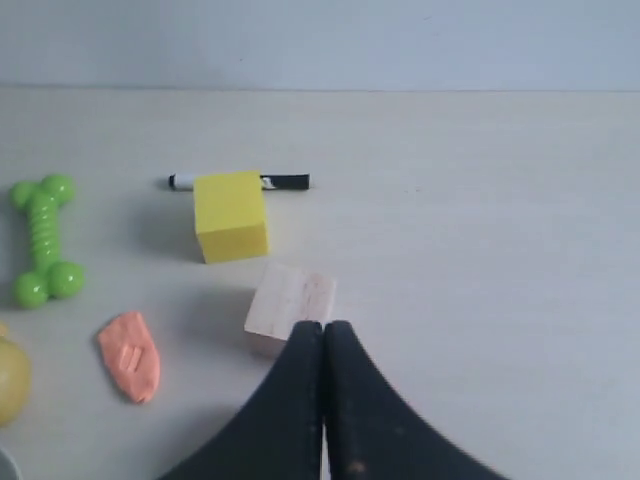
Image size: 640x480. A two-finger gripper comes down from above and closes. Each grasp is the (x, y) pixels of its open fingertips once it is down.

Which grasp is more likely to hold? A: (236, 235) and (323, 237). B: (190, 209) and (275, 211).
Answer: B

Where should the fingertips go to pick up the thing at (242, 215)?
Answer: [[188, 223], [275, 212]]

